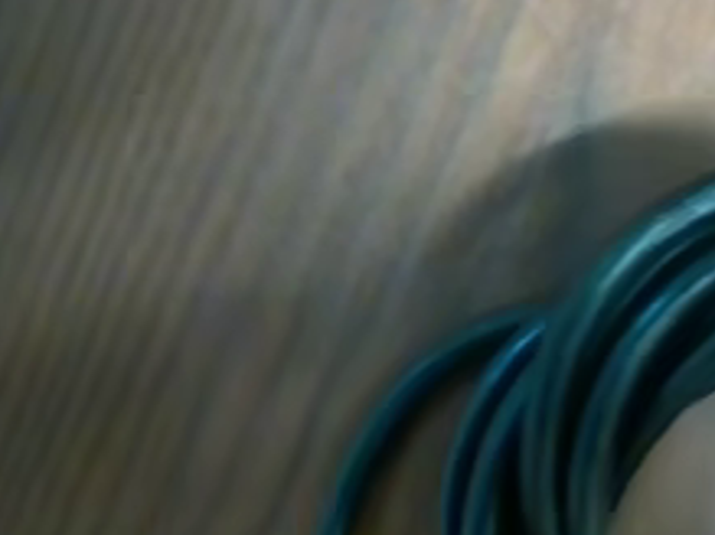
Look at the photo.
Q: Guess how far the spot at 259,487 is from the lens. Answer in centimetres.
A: 17.3 cm
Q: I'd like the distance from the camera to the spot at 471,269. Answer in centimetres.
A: 16.5 cm
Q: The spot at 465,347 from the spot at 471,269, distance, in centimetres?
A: 1.3 cm
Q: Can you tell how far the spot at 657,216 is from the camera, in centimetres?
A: 12.6 cm
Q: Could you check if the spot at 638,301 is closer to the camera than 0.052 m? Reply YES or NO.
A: NO
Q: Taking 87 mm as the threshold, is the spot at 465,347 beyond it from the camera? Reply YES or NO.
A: YES
